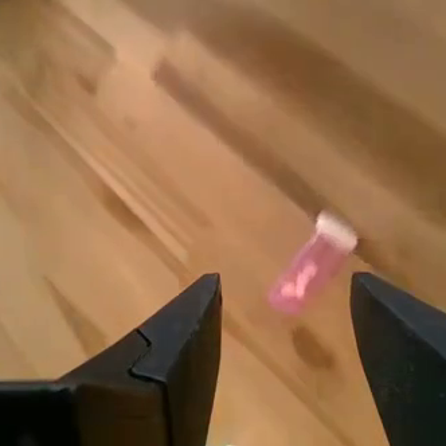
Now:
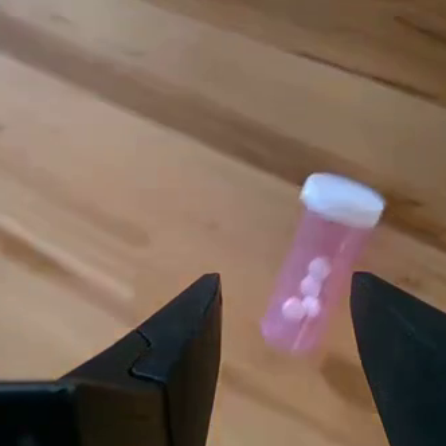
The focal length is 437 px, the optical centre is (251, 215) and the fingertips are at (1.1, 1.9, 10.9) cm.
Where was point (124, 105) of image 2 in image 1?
[222, 139]
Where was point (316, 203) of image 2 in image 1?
[321, 230]
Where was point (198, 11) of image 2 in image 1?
[281, 102]
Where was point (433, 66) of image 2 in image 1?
[399, 175]
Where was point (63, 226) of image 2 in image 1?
[156, 201]
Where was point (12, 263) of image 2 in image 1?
[110, 215]
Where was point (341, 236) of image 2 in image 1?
[329, 254]
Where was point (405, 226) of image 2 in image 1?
[366, 258]
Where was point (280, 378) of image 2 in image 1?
[268, 334]
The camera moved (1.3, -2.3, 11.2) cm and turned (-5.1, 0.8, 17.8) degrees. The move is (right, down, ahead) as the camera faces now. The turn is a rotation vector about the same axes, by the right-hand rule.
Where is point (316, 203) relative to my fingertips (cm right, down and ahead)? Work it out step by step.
In image 1: (321, 230)
Lens distortion: small
Corrected for the turn = (321, 230) rotated by (5.1, -0.8, -17.8) degrees = (310, 170)
Disparity in y = 170 - 203 = -33 px
Pixels from centre = 170 - 215 = -45 px
Depth = (focal length * move down - pixels from centre * move ahead) / disparity = (437 * (-2.3) - (-45) * 11.2) / (-33) = (-1005.1 - (-504)) / (-33) = -501.1 / (-33) = 15.2 cm
Right of the camera = (x - centre x) * depth / focal length = (316 - 251) * 15.2 / 437 = 2.3 cm
Down from the camera = (y - centre y) * depth / focal length = (203 - 215) * 15.2 / 437 = -0.4 cm
Offset = (right, down, depth) - fingertips = (2.3, -0.4, 15.2) - (1.1, 1.9, 10.9) = (1.2, -2.3, 4.3) cm
Would closing now pinch that exact spot? no
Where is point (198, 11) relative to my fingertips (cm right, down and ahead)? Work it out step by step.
In image 1: (281, 102)
Lens distortion: small
Corrected for the turn = (281, 102) rotated by (5.1, -0.8, -17.8) degrees = (233, 57)
Disparity in y = 57 - 11 = 46 px
Pixels from centre = 57 - 215 = -158 px
Depth = (focal length * move down - pixels from centre * move ahead) / disparity = (437 * (-2.3) - (-158) * 11.2) / 46 = (-1005.1 - (-1769.6)) / 46 = 764.5 / 46 = 16.6 cm
Right of the camera = (x - centre x) * depth / focal length = (198 - 251) * 16.6 / 437 = -2.0 cm
Down from the camera = (y - centre y) * depth / focal length = (11 - 215) * 16.6 / 437 = -7.7 cm
Offset = (right, down, depth) - fingertips = (-2.0, -7.7, 16.6) - (1.1, 1.9, 10.9) = (-3.1, -9.6, 5.7) cm
Would closing now pinch that exact spot? no
